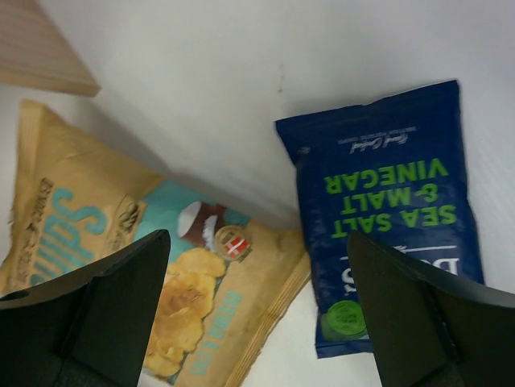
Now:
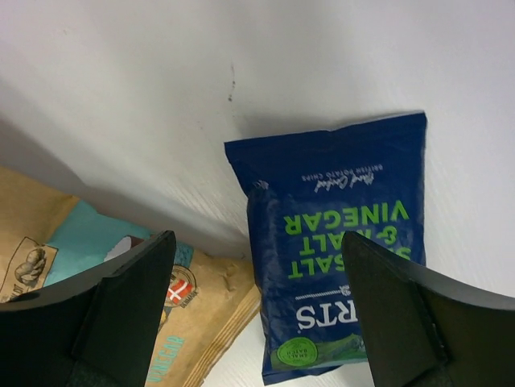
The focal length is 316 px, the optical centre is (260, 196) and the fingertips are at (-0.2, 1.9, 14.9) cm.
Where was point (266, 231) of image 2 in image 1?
[309, 192]
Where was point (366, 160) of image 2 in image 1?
[399, 123]
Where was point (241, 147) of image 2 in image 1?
[288, 124]
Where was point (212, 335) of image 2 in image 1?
[266, 299]
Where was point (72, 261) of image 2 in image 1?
[157, 213]
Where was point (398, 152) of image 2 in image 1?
[431, 115]
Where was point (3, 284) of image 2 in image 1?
[111, 229]
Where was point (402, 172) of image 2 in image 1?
[437, 132]
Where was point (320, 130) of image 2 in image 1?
[356, 104]
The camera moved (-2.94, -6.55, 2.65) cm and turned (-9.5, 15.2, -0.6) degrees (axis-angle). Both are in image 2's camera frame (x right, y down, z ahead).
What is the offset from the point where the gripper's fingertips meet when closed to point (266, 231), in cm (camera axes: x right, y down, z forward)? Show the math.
Match in image 1: (309, 192)
Lens distortion: small
Corrected for the turn = (309, 192) rotated by (9.5, -15.2, 0.6) degrees = (225, 139)
Shift in y = 139 − 231 = -92 px
Pixels from centre = 139 − 196 = -57 px
Depth = (focal length × move down − pixels from centre × move ahead) ÷ shift = (316 × (-6.55) − (-57) × 2.65) ÷ (-92) = (-2069.8 − (-151.05)) ÷ (-92) = -1918.75 ÷ (-92) = 20.9 cm
Right of the camera = (x − centre x) × depth ÷ focal length = (266 − 260) × 20.9 ÷ 316 = 0.4 cm
Down from the camera = (y − centre y) × depth ÷ focal length = (231 − 196) × 20.9 ÷ 316 = 2.3 cm
From the fingertips = (right, down, depth) − fingertips = (0.4, 2.3, 20.9) − (-0.2, 1.9, 14.9) = (0.6, 0.4, 6.0) cm
Would closing now pinch that exact spot? no
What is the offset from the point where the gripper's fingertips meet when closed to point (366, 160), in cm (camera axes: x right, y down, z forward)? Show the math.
Match in image 1: (399, 123)
Lens distortion: small
Corrected for the turn = (399, 123) rotated by (9.5, -15.2, 0.6) degrees = (313, 74)
Shift in y = 74 − 160 = -86 px
Pixels from centre = 74 − 196 = -122 px
Depth = (focal length × move down − pixels from centre × move ahead) ÷ shift = (316 × (-6.55) − (-122) × 2.65) ÷ (-86) = (-2069.8 − (-323.3)) ÷ (-86) = -1746.5 ÷ (-86) = 20.3 cm
Right of the camera = (x − centre x) × depth ÷ focal length = (366 − 260) × 20.3 ÷ 316 = 6.8 cm
Down from the camera = (y − centre y) × depth ÷ focal length = (160 − 196) × 20.3 ÷ 316 = -2.3 cm
From the fingertips = (right, down, depth) − fingertips = (6.8, -2.3, 20.3) − (-0.2, 1.9, 14.9) = (7.0, -4.2, 5.4) cm
Would closing now pinch that exact spot? no
